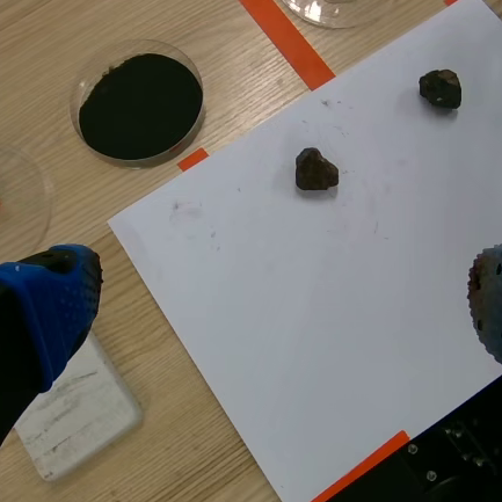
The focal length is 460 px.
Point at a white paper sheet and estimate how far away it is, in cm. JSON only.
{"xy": [317, 307], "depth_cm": 27.2}
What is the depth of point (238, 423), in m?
0.258
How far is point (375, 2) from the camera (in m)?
0.318
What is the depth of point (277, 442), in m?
0.256
